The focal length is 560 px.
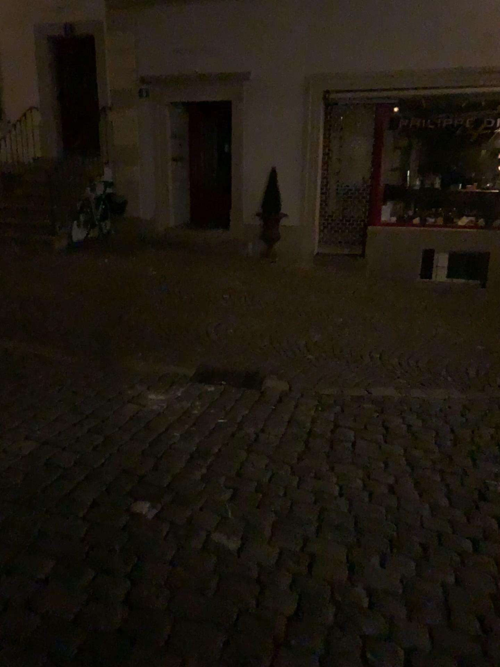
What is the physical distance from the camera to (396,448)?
3283mm

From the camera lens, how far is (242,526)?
7.73ft

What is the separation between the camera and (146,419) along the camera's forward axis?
11.0 ft

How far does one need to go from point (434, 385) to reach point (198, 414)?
2.07m

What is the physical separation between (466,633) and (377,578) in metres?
0.35

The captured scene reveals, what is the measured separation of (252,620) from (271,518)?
0.62m

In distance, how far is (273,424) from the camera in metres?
3.50

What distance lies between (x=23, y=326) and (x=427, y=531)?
391 cm

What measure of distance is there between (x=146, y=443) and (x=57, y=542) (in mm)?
957

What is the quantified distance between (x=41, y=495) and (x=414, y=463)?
195 cm

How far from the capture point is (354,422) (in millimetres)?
3639

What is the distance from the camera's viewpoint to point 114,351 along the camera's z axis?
4.55 m

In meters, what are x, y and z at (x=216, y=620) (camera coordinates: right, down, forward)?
(-0.11, 0.96, 1.82)

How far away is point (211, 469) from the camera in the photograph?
2.84 metres

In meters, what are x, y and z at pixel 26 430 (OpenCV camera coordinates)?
(-1.22, 0.57, 3.04)

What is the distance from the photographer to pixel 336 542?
7.56ft

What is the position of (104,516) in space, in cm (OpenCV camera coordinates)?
(-61, 79, 232)

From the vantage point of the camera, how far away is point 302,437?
3.34 meters
